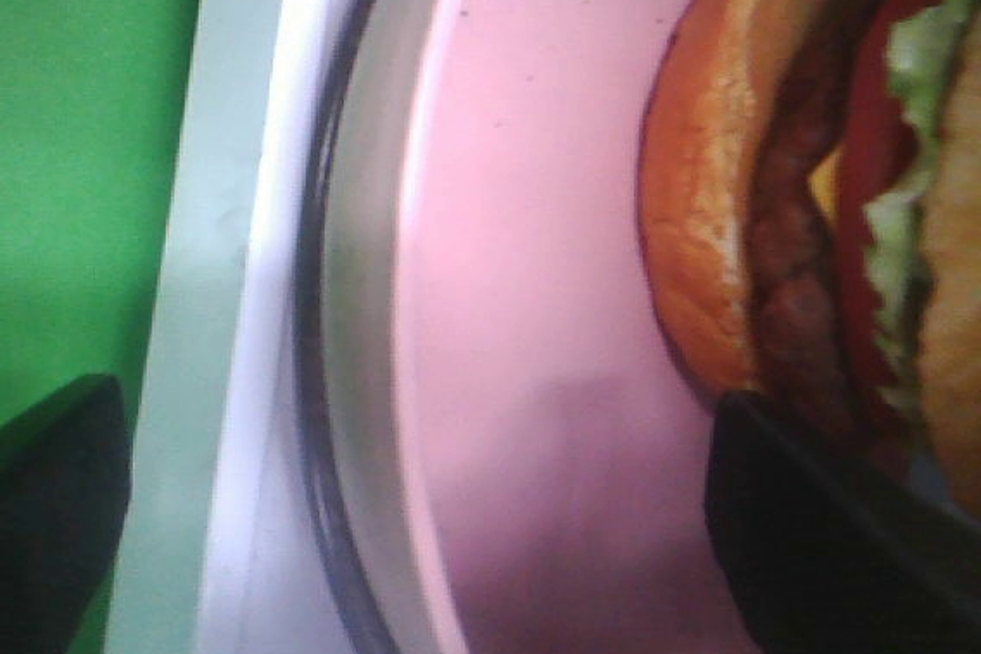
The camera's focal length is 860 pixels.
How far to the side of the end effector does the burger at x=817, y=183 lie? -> Looks like 6.7 centimeters to the right.
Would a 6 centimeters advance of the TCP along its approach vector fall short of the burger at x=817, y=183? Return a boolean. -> False
